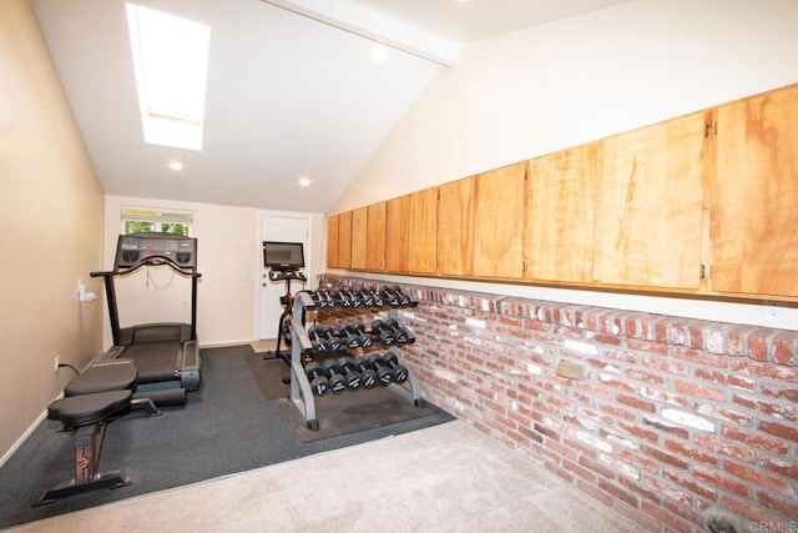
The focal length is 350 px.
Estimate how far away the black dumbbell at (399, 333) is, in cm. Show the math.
Opposite edges: (394, 318), (400, 346)
Actual span ≈ 29.0 cm
Span in pixels = √((400 - 394)² + (346 - 318)²) = 29 px
Depth = focal length × actual span / span in pixels = 350 × 29.0 / 29 = 350.0 cm
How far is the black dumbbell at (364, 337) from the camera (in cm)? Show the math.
Opposite edges: (363, 323), (363, 348)
Actual span ≈ 23.6 cm
Span in pixels = 348 - 323 = 25 px
Depth = focal length × actual span / span in pixels = 350 × 23.6 / 25 = 330.4 cm
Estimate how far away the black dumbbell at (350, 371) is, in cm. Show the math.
Opposite edges: (344, 357), (355, 388)
Actual span ≈ 30.7 cm
Span in pixels = √((355 - 344)² + (388 - 357)²) = 33 px
Depth = focal length × actual span / span in pixels = 350 × 30.7 / 33 = 325.6 cm
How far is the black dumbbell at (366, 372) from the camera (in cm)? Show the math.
Opposite edges: (360, 356), (370, 387)
Actual span ≈ 30.1 cm
Span in pixels = √((370 - 360)² + (387 - 356)²) = 33 px
Depth = focal length × actual span / span in pixels = 350 × 30.1 / 33 = 319.2 cm
